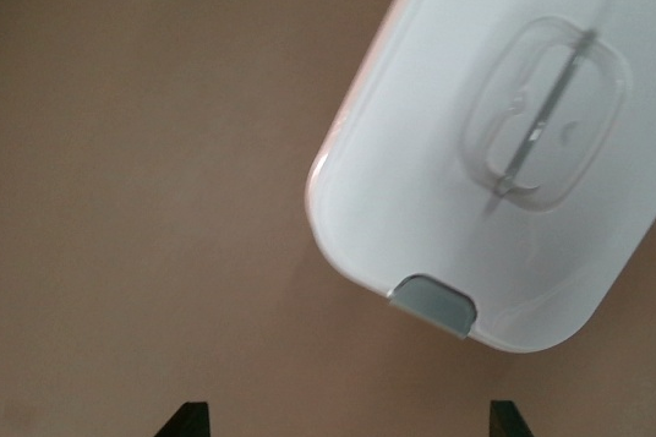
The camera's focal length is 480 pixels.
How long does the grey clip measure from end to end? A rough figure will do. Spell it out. Sixty-one millimetres
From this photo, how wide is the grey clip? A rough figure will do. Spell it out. Twenty-nine millimetres
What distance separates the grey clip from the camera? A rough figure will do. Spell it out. Three hundred twenty-nine millimetres
